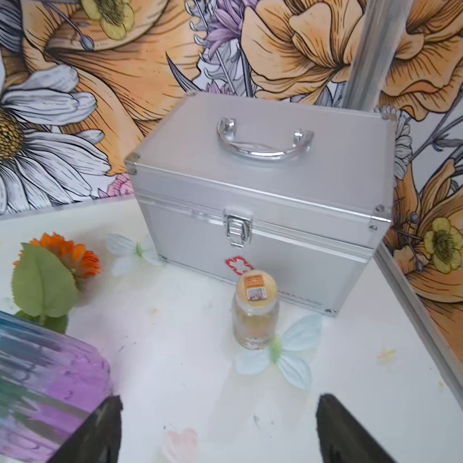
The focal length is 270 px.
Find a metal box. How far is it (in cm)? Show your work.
Pixel: (286, 208)
Edge pixels: (133, 185), (389, 219)
Size in the image = sqrt((389 - 133)^2 + (219 - 185)^2) = 258 px
Physical size ≈ 24.9 cm
Distance = focal length * physical size / size in the image = 270 * 24.9 / 258 = 26.1 cm
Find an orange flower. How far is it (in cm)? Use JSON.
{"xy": [77, 258], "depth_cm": 35.5}
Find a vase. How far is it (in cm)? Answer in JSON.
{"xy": [2, 380], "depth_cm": 19.4}
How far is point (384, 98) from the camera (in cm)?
41.4
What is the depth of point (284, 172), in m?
0.25
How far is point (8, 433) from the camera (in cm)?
21.3
